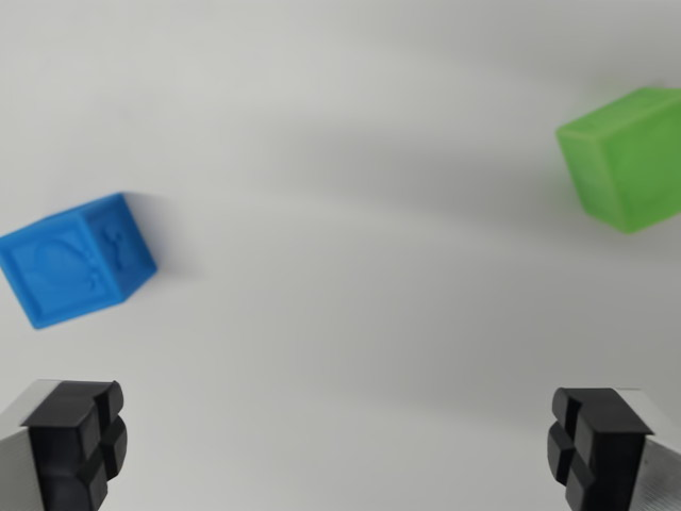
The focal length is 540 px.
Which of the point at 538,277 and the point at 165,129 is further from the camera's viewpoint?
the point at 538,277

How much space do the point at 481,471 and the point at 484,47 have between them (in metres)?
0.276

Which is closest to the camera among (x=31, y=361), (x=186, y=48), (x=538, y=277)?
(x=186, y=48)

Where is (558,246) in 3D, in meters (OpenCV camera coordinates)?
(0.127, -0.007, 0.330)

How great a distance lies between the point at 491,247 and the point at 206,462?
24.3 cm

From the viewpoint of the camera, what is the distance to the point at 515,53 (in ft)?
0.982

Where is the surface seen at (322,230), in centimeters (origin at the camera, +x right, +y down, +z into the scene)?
(-1.6, -1.6, 32.9)

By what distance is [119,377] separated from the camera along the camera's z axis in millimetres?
360

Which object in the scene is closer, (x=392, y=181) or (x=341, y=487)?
(x=392, y=181)

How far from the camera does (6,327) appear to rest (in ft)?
1.154

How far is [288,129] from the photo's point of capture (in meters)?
0.313

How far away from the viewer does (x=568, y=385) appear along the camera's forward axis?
356 mm

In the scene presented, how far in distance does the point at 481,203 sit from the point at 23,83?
27.3 centimetres

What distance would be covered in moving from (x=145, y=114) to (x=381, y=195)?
0.144 metres

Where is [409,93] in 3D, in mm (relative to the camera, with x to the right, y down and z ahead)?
(34, -93, 306)

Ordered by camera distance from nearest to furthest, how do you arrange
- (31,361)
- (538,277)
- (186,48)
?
(186,48) < (538,277) < (31,361)

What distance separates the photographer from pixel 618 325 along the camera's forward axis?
0.343m

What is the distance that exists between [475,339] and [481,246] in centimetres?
6.2

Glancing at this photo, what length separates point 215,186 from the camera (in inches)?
12.72

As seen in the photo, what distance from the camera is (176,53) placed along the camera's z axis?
30.2 centimetres

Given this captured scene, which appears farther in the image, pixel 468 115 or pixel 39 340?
pixel 39 340

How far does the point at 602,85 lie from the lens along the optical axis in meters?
0.303

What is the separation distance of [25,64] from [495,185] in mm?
278
